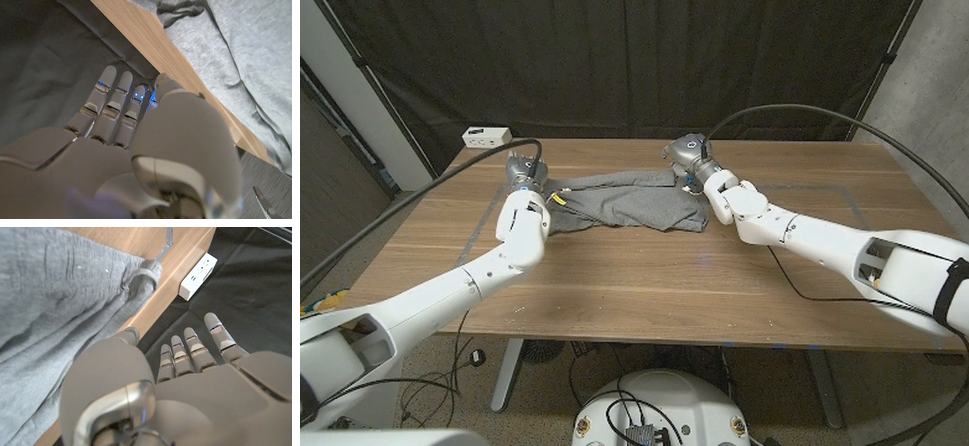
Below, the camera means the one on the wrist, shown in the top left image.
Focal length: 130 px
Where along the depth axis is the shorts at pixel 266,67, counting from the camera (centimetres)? The camera is 16.3 centimetres from the shorts at pixel 266,67.
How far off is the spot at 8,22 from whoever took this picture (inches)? It's about 10.2 inches away.
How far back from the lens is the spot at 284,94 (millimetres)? 179 millimetres from the camera.
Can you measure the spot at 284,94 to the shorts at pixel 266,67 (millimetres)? My estimate is 44 millimetres.
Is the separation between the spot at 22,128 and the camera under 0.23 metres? No.
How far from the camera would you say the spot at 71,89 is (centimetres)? The camera is 34.2 centimetres from the spot at 71,89.
